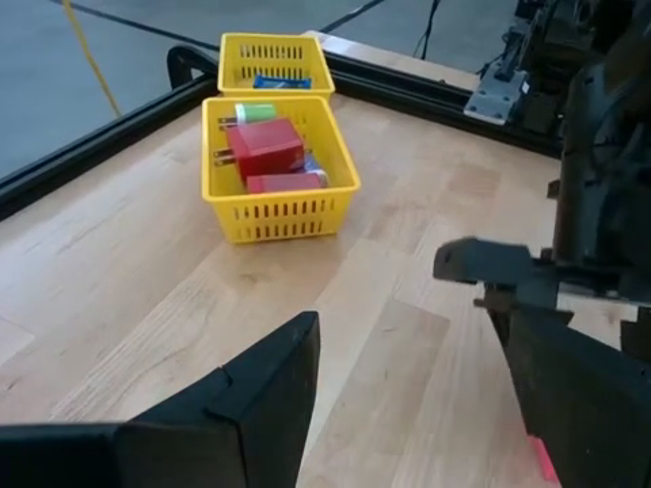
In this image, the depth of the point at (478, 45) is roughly 290 cm.
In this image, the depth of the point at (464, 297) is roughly 33 cm.
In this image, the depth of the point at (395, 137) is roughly 49 cm.
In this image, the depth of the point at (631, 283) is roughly 18 cm.
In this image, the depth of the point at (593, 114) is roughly 19 cm.
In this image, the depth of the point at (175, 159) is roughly 44 cm.
